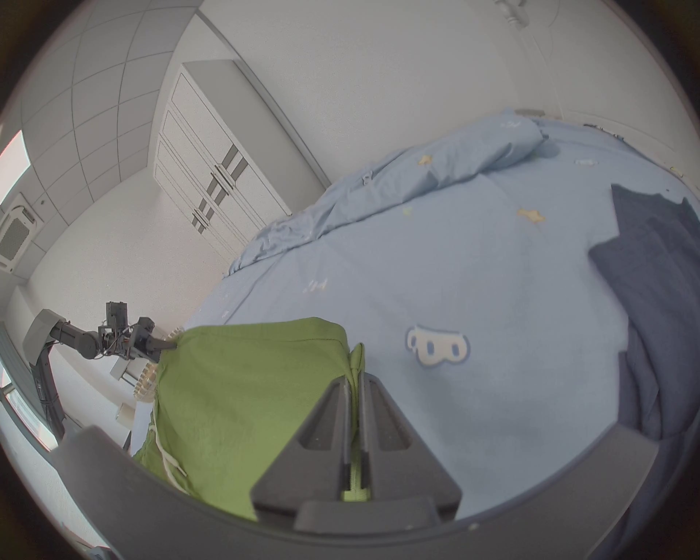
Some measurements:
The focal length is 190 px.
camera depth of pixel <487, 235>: 7.4 inches.
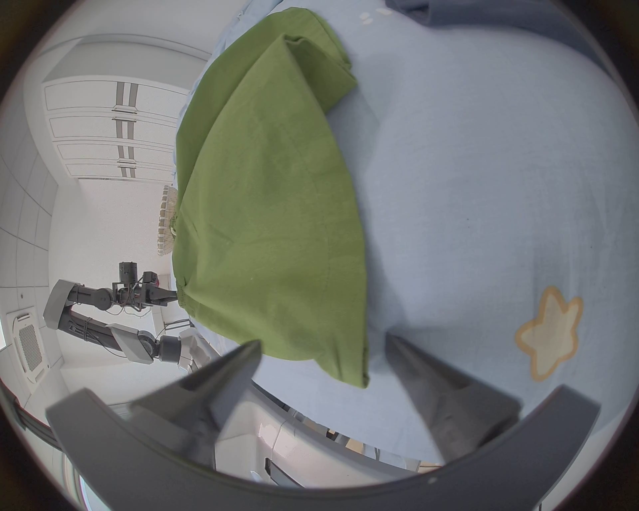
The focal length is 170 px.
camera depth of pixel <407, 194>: 2.7 inches.
